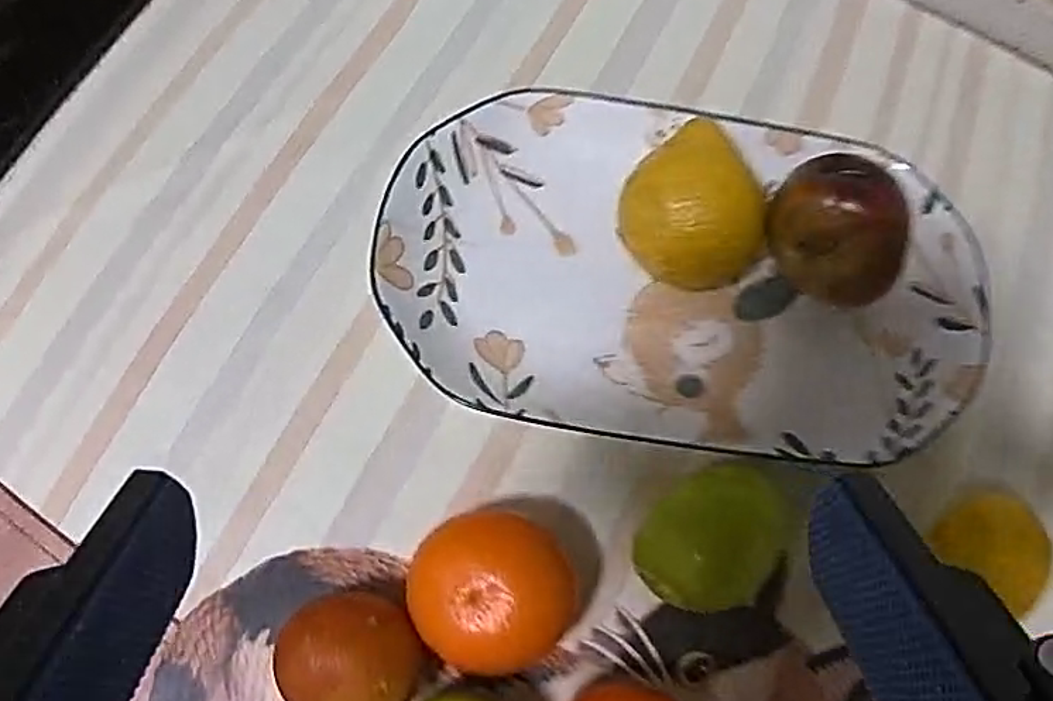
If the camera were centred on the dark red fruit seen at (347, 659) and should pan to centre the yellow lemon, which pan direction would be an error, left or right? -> left
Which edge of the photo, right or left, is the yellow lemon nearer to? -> right
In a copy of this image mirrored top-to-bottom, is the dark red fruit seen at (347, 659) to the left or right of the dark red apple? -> left
